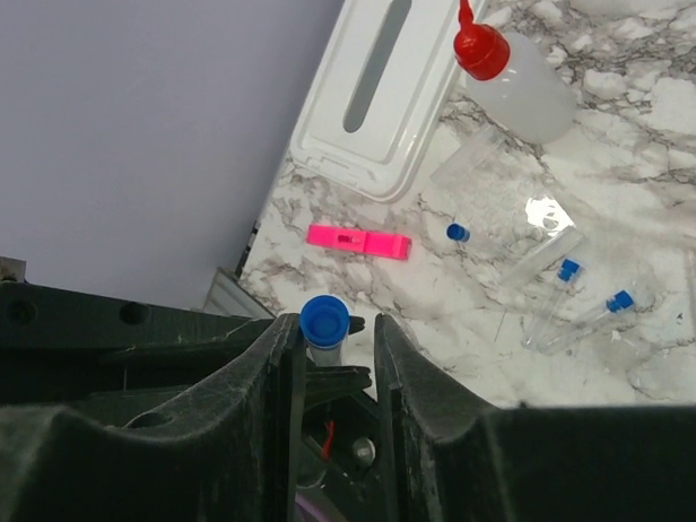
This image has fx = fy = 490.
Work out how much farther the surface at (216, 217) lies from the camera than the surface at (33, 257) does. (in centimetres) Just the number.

13.6

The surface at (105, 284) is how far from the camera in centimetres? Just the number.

65.4

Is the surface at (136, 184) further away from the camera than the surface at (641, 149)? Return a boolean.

true

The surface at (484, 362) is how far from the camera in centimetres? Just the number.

44.8

